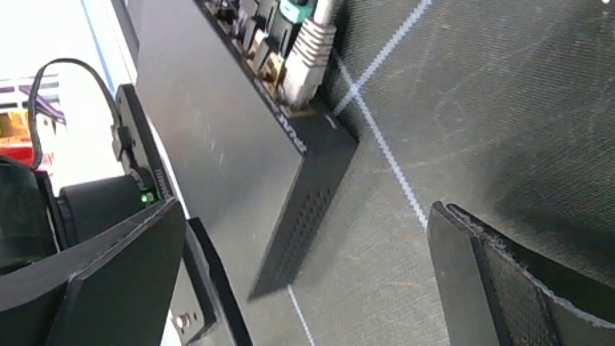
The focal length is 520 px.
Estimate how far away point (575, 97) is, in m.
0.12
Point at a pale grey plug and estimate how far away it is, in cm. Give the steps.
Location: (305, 57)
Opposite edges: (294, 109), (316, 23)
Span in the image = √((316 − 294)² + (109 − 23)²) = 89 px
Actual span ≈ 3.3 cm
Distance from the camera = focal length × actual span / span in the image = 520 × 3.3 / 89 = 19.3 cm
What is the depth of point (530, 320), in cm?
8.3
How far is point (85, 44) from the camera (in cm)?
50.0
